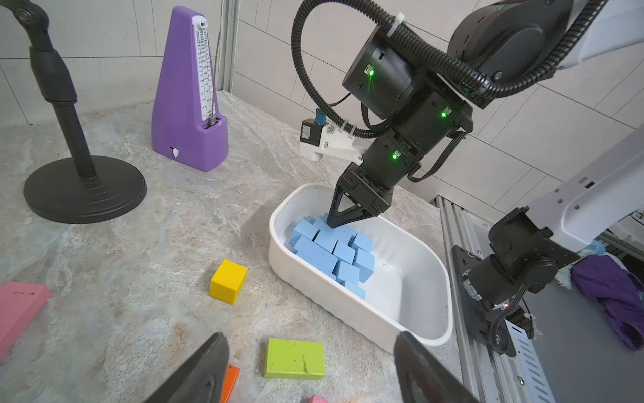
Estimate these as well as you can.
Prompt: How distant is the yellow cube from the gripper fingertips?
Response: 16.8 centimeters

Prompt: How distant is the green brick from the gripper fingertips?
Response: 15.2 centimeters

